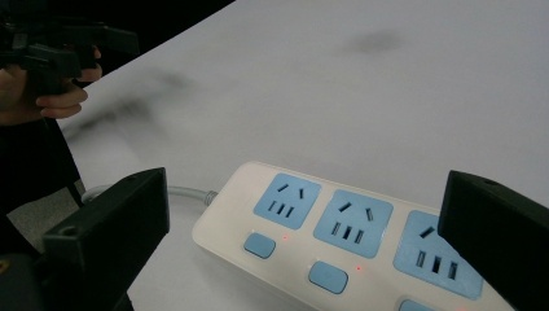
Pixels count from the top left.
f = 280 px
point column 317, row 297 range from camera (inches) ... 5.1
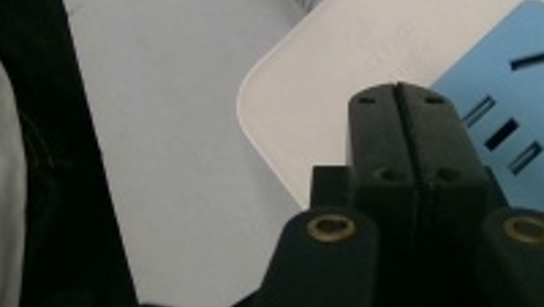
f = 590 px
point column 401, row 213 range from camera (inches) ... 2.9
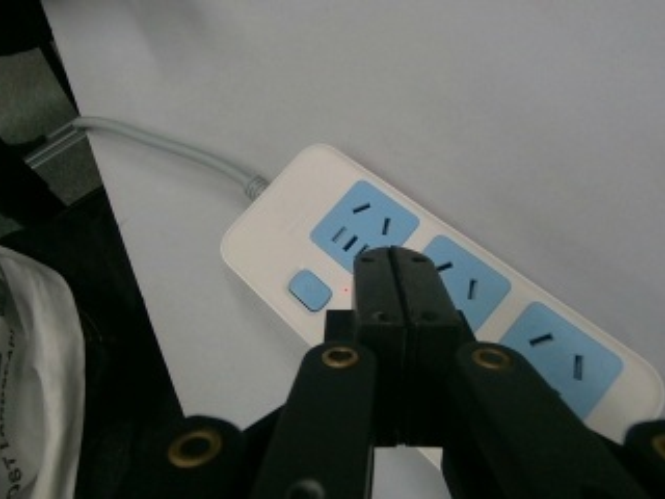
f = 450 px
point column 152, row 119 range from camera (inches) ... 11.2
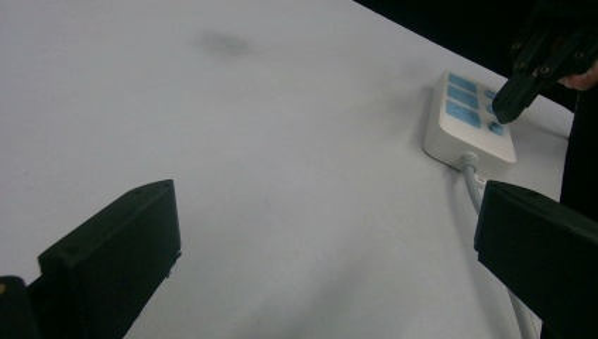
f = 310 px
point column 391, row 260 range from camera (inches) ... 7.3
